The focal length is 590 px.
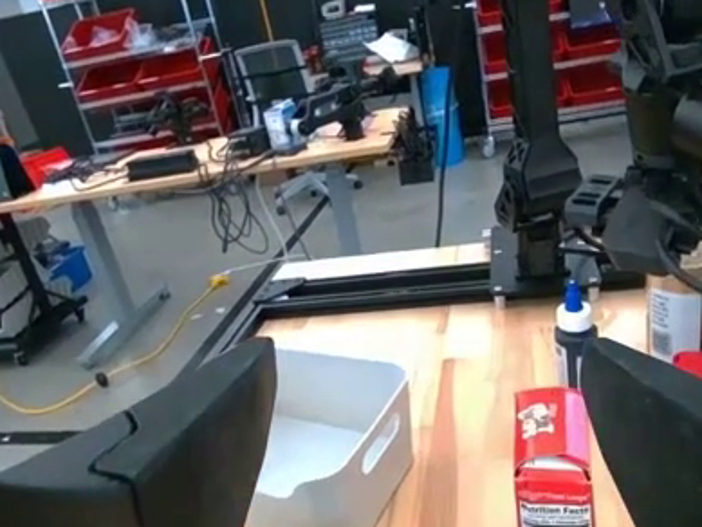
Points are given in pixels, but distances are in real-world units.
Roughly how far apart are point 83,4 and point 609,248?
515.3cm

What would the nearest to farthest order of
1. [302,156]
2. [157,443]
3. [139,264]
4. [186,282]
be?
1. [157,443]
2. [302,156]
3. [186,282]
4. [139,264]

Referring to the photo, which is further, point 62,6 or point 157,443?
point 62,6

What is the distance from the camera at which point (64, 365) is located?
270.0cm

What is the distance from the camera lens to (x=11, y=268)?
9.237 feet

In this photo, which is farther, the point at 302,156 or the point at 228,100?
the point at 228,100

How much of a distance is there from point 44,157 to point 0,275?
0.60m

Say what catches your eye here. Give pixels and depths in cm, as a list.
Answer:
- narrow red carton (553, 490): 28.3 cm

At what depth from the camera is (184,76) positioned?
4635 mm

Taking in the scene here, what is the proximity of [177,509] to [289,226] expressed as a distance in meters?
3.77

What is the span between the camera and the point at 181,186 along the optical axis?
219.0 cm

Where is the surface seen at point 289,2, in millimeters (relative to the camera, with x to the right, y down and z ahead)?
(-466, -1995, 4496)

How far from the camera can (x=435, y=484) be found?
17.89 inches

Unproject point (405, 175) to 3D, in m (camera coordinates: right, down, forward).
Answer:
(0.207, -0.331, 2.209)

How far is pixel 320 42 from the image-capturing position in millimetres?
4555

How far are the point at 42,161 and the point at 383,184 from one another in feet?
7.48

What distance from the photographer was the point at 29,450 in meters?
2.14

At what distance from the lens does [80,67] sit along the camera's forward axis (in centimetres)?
469.9
